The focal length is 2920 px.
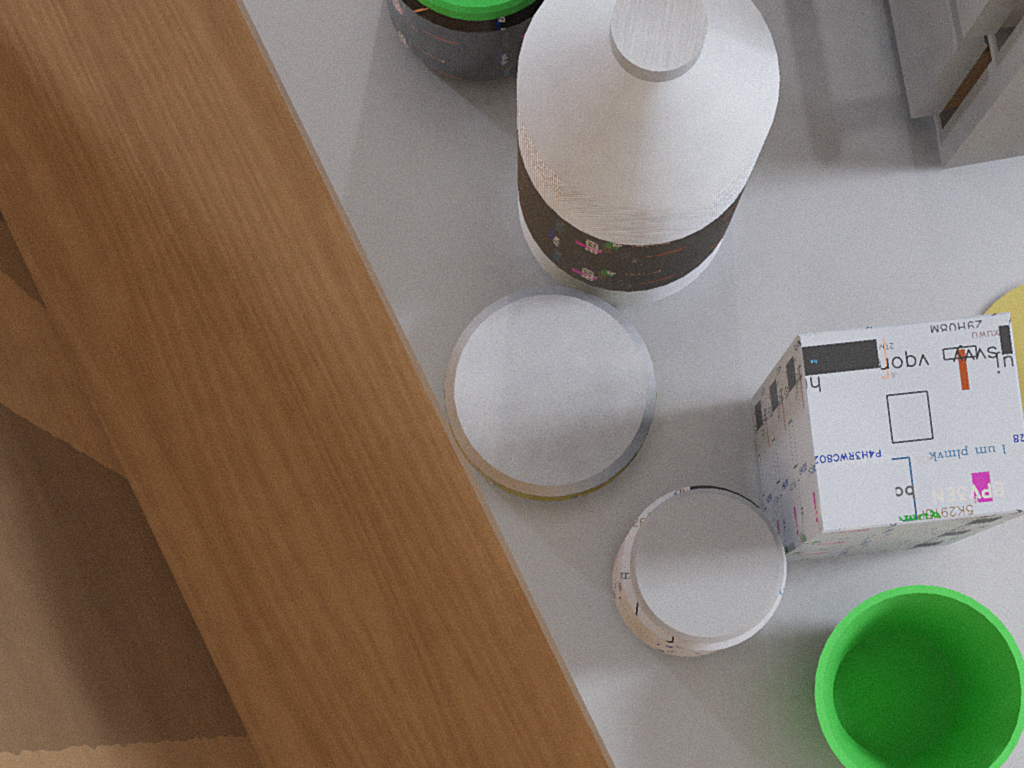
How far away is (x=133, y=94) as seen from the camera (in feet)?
6.598

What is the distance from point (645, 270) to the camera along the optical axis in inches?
43.73

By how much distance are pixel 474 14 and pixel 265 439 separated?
0.907m

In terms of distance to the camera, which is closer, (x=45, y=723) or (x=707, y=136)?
(x=707, y=136)

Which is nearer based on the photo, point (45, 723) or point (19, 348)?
point (45, 723)

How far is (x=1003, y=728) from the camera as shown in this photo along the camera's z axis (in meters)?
1.115

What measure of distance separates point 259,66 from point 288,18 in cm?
80.2

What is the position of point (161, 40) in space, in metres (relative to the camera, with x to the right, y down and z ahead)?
(-0.242, -0.237, 2.015)

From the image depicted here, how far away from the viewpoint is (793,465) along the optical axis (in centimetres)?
105.9

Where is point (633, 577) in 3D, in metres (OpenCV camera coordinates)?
(0.044, 0.070, 1.060)

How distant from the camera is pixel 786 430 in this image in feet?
3.512

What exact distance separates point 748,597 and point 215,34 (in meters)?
1.051

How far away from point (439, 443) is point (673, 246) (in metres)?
0.930

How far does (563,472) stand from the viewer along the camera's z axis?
1.161m

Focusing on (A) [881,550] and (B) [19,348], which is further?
(B) [19,348]

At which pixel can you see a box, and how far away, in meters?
(891, 436), 0.993 meters

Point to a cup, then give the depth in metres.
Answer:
(921, 683), 1.182 metres

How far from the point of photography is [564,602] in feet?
3.905

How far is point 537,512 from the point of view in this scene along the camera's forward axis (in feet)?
3.919
